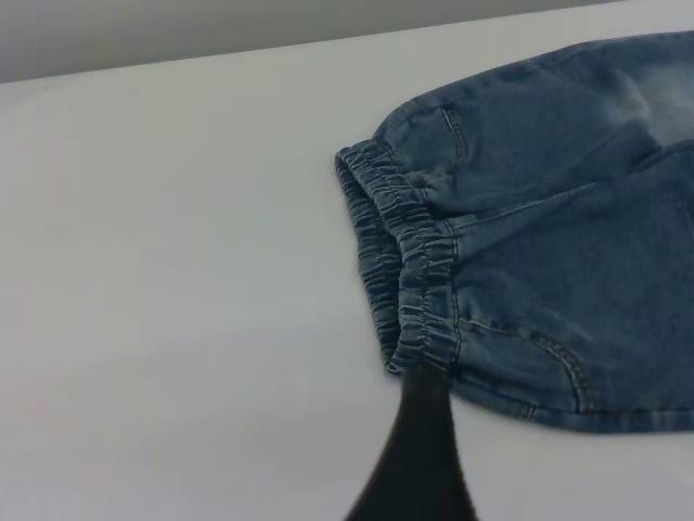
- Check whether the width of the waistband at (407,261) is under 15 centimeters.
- Yes.
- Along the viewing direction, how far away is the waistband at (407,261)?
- Roughly 0.508 meters.
